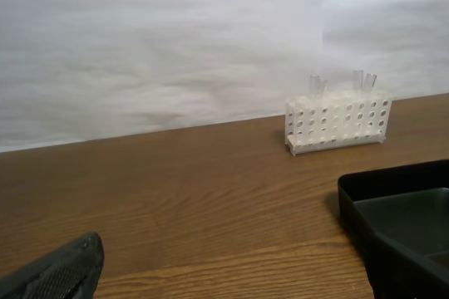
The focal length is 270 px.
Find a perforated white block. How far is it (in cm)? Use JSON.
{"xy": [336, 120], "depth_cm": 48.3}
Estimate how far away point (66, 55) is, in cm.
52.3
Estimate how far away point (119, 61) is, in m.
0.543
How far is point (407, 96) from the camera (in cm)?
69.2
